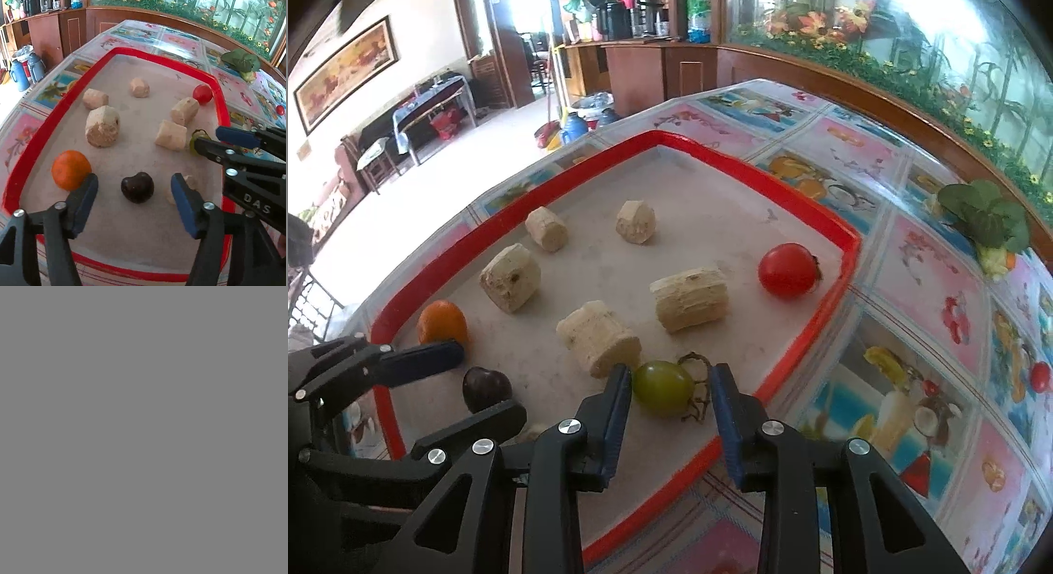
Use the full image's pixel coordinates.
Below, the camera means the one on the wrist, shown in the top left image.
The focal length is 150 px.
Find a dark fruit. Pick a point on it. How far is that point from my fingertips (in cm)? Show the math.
Where the fingertips would meet: at (133, 176), depth ≈ 13.1 cm
Dark fruit: at (137, 186), depth ≈ 11.6 cm
Forward = object depth - fingertip depth = 11.6 - 13.1 = -1.5 cm
Right of the fingertips ≈ 0.3 cm
Down from the fingertips ≈ 0.6 cm
Total distance = sqrt(forward^2 + right^2 + down^2) = sqrt((-1.5)^2 + 0.3^2 + 0.6^2) = 1.6 cm
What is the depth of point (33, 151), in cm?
12.3
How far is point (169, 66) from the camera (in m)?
0.245
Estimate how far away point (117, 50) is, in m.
0.241
